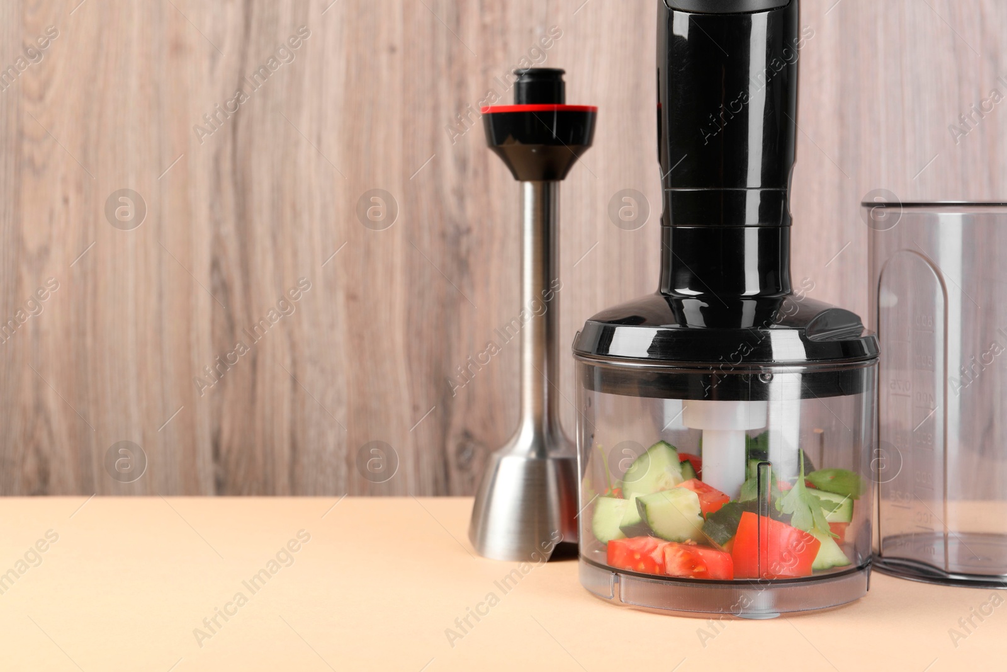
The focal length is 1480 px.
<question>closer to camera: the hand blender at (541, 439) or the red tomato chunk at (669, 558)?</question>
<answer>red tomato chunk</answer>
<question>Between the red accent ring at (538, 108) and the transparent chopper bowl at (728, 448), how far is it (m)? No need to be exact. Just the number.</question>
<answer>0.18</answer>
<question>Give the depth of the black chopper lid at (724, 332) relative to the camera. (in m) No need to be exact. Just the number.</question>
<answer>0.58</answer>
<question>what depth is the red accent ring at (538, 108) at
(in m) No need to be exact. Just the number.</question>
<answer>0.66</answer>
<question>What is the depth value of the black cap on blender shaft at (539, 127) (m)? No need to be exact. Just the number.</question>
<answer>0.66</answer>
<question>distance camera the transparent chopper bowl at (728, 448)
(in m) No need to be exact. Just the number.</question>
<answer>0.59</answer>
